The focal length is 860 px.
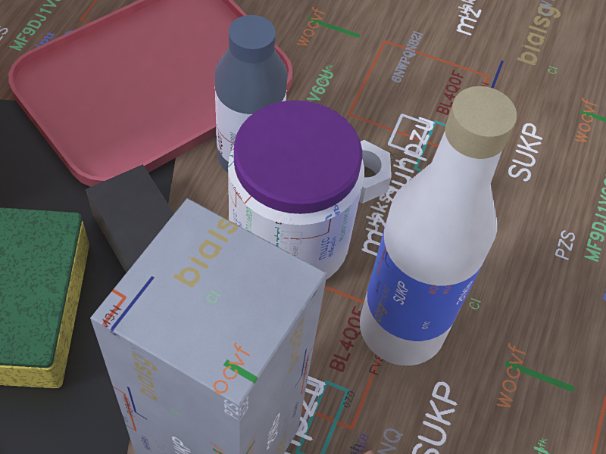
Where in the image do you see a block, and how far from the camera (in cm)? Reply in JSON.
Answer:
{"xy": [129, 213], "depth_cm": 58.7}

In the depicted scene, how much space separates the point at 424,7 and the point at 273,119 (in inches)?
11.14

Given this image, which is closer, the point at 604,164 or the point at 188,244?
the point at 188,244

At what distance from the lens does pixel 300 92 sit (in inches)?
27.48

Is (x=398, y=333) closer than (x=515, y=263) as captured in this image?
Yes

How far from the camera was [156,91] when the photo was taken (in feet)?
2.242

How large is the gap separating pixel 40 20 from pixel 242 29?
0.827 ft

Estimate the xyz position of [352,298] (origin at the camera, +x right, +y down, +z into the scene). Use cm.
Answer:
(3.5, 5.0, 60.2)

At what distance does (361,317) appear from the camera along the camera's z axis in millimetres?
583

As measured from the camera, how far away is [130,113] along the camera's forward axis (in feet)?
2.198

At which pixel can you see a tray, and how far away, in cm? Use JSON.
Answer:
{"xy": [129, 85], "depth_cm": 68.5}

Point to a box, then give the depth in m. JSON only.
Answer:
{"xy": [210, 339], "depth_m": 0.351}

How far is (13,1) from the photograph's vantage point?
2.397ft

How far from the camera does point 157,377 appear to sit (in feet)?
1.205

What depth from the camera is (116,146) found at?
2.141 feet

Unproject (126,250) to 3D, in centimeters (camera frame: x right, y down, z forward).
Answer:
(-11.7, 1.5, 57.1)

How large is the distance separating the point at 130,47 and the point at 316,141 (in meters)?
0.248

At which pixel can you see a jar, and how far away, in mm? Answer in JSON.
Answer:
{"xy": [298, 180], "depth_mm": 517}

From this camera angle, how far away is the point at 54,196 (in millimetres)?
629

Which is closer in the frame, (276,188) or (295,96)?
(276,188)

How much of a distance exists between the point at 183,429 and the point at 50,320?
0.537 feet
